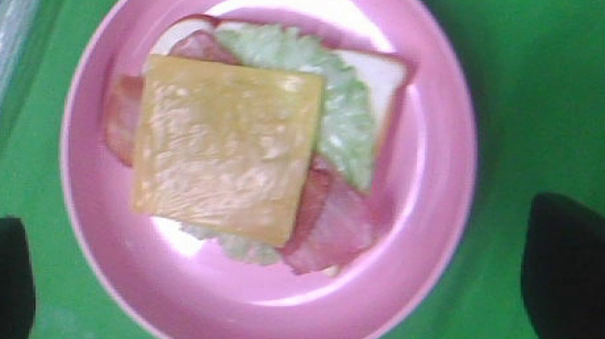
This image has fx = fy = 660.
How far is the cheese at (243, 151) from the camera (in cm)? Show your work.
Actual size ≈ 8.5 cm
Edge pixels: (136, 135), (309, 162)
Size in the image = √((309 − 136)² + (162 − 135)²) = 175 px
Distance from the camera = focal length × actual size ÷ size in the image = 660 × 8.5 ÷ 175 = 32.1 cm
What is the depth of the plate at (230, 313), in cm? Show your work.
Actual size ≈ 20.1 cm
Edge pixels: (61, 151), (475, 151)
Size in the image = 475 − 61 = 414 px
Distance from the camera = focal length × actual size ÷ size in the image = 660 × 20.1 ÷ 414 = 32.0 cm
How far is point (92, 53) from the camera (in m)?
0.333
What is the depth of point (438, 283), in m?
0.322
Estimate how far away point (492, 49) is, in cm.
31.7
